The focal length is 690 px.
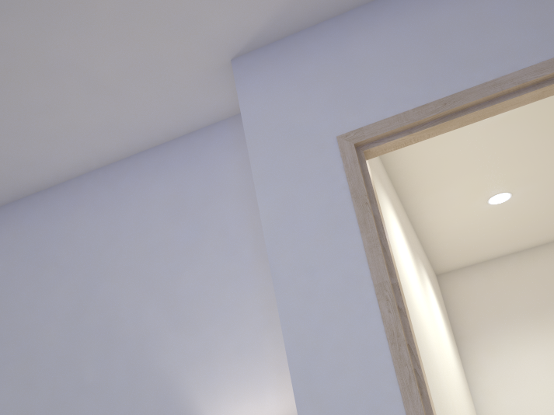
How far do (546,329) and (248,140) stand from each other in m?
2.93

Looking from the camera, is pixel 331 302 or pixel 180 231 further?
pixel 180 231

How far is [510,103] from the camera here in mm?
2067

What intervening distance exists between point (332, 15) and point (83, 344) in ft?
4.89

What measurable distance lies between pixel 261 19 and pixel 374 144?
1.87 feet

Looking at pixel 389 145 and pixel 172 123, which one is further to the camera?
pixel 172 123

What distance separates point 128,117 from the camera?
2.62 meters

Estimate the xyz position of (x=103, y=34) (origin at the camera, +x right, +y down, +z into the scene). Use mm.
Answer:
(-553, -549, 2233)

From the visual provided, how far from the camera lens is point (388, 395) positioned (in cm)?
180

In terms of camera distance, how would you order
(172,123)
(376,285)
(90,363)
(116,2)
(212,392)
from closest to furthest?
(376,285)
(116,2)
(212,392)
(90,363)
(172,123)

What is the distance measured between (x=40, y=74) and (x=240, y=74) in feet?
2.21

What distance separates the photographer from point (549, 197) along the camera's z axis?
3938mm

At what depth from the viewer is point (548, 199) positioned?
397 centimetres

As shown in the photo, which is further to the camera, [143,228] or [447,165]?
[447,165]

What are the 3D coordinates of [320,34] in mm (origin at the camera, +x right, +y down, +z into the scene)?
(144, -573, 2353)

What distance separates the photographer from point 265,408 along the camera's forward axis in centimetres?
222

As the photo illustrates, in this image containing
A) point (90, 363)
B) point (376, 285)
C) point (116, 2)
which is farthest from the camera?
point (90, 363)

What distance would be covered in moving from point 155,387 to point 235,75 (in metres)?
1.13

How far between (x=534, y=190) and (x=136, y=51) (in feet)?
7.97

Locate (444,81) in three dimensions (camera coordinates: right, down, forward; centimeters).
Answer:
(50, -38, 212)

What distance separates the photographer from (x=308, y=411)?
186 cm

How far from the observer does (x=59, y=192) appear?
2.91 meters

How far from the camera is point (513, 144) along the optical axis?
3340mm
